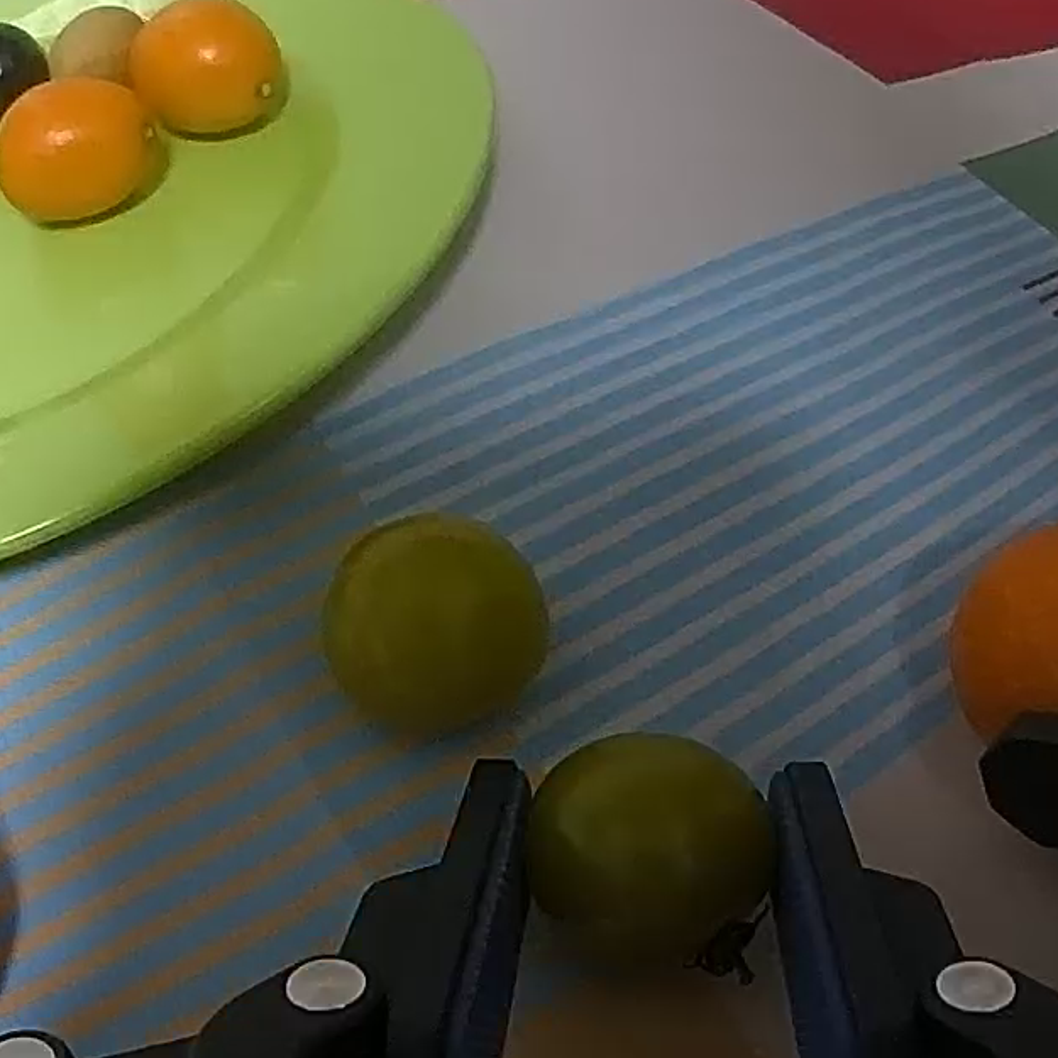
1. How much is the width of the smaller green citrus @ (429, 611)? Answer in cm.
Looks like 2.9 centimeters.
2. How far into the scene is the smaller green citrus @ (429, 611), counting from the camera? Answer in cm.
Maybe 12.4 centimeters.
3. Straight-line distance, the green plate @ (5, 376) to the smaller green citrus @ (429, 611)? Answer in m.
They're about 0.107 meters apart.
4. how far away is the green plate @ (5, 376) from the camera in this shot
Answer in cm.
The camera is 16.4 centimeters from the green plate @ (5, 376).
